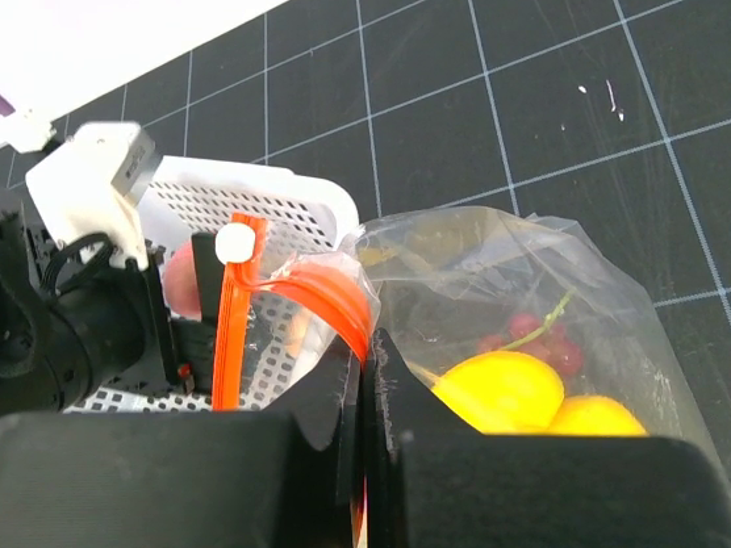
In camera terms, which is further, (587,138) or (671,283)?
(587,138)

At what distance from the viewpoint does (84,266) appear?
0.271 metres

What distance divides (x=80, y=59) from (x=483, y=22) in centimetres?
50.2

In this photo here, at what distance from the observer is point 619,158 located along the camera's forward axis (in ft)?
1.142

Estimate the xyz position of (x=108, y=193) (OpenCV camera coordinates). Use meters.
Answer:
(-0.123, -0.038, 0.248)

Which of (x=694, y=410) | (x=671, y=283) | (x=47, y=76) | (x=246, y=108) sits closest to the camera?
(x=694, y=410)

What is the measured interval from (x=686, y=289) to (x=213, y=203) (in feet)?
1.078

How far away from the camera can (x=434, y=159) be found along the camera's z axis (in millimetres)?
412

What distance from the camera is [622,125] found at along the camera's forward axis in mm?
355

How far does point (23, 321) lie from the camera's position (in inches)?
8.20

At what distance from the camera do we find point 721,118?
328 millimetres

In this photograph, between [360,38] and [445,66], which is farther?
[360,38]

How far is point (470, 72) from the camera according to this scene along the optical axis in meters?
0.424

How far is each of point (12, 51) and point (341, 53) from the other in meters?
0.427

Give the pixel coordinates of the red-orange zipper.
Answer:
(312, 293)

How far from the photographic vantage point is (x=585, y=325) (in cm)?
30.6

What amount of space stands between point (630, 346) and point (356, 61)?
34.6 cm

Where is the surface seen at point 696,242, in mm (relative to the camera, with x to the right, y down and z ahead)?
(203, -19, 311)
